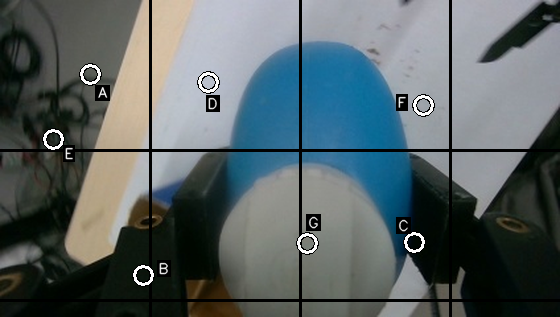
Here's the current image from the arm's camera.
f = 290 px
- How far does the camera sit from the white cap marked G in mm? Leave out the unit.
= 60
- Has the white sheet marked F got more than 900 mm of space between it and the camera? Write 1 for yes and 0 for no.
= 0
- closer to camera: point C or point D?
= point C
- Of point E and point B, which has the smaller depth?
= point B
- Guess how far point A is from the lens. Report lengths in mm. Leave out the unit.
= 1185
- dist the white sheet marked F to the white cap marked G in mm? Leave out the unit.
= 385
